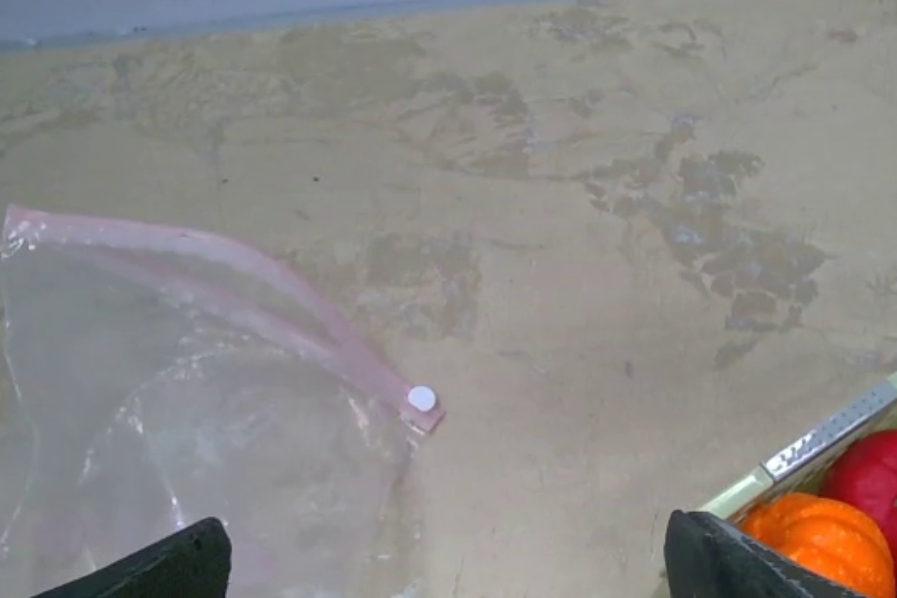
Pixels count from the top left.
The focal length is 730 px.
> Is the small white slider at (422,398) beyond where the jaws end up after a 10 cm advance along their pointing direction?
yes
> Is the zip-top bag at (192,449) at a distance of less than 20 cm from the tips of the gripper fingers?
no
> L/R offset to the small white slider at (422,398) from the tips in centimeters?
left by 3.4 cm
